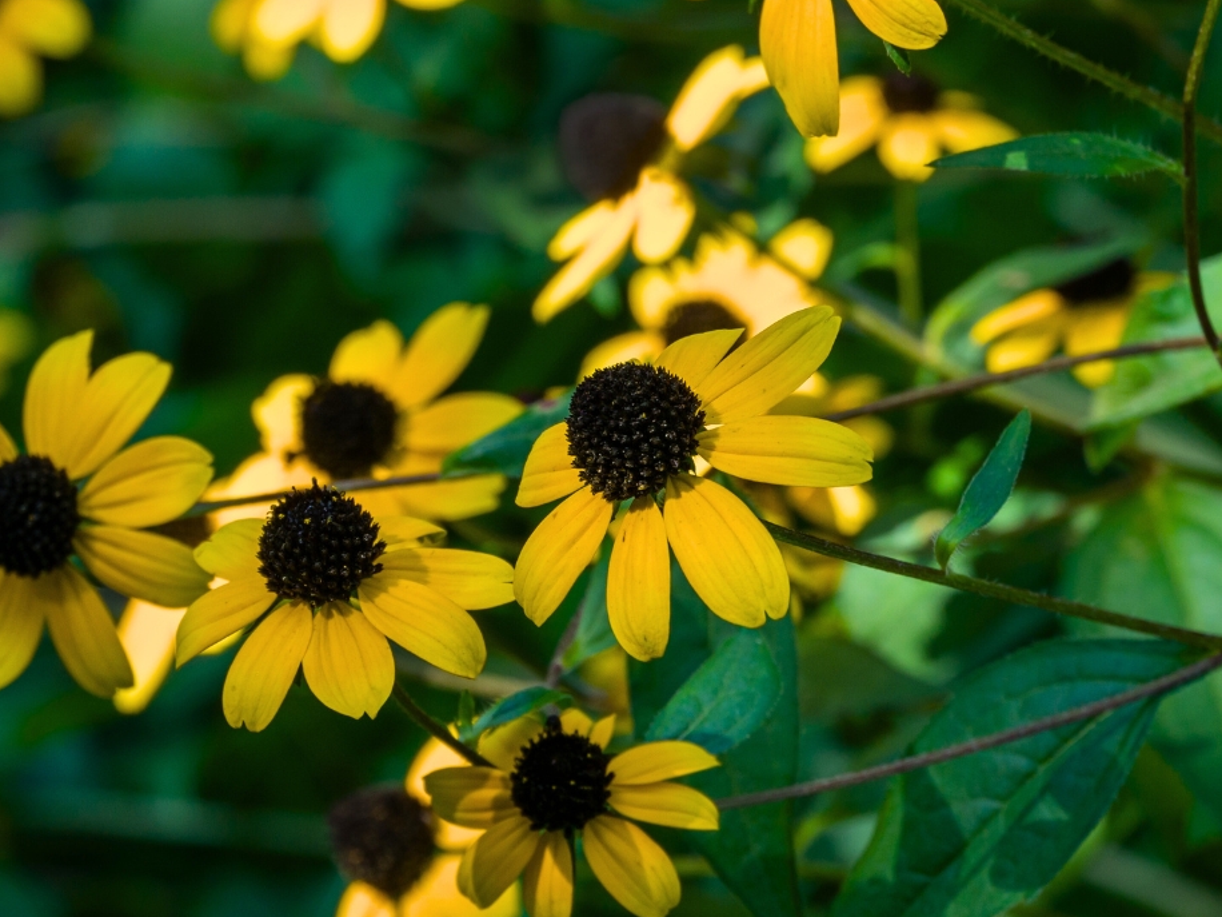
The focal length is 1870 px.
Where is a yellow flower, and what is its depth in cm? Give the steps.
Position in the image: (68, 511)
Edge pixels: (72, 337), (72, 678)
Size in pixels = 678 - 337 = 341 px
True size: about 4.9 cm
Distance from the camera = focal length * true size / size in pixels = 1870 * 4.9 / 341 = 26.9 cm
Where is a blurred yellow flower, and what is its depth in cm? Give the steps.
Position in the image: (637, 171)
Edge pixels: (534, 313), (730, 46)
Size in pixels = sqrt((730 - 534)^2 + (313 - 46)^2) = 331 px
True size: about 5.3 cm
Distance from the camera = focal length * true size / size in pixels = 1870 * 5.3 / 331 = 29.9 cm
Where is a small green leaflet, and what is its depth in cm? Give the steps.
Position in the image: (1067, 156)
Edge pixels: (931, 163), (1181, 167)
Size in pixels = sqrt((1181 - 931)^2 + (167 - 163)^2) = 250 px
True size: about 2.9 cm
Distance from the camera = focal length * true size / size in pixels = 1870 * 2.9 / 250 = 21.7 cm
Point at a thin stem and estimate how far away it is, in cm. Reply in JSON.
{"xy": [979, 742], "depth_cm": 21.9}
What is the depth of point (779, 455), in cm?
21.8
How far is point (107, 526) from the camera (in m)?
0.263
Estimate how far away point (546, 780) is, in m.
0.226
